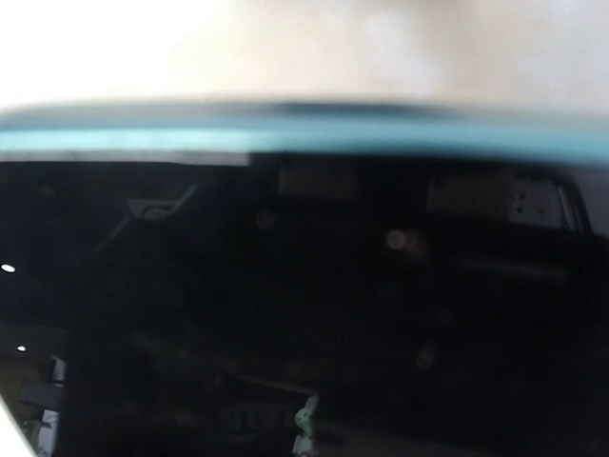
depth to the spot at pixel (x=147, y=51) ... 13 centimeters
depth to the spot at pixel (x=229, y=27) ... 13 centimeters
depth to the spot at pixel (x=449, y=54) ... 12 centimeters
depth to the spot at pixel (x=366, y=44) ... 12 centimeters
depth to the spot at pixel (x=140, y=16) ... 13 centimeters
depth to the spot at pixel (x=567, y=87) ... 11 centimeters
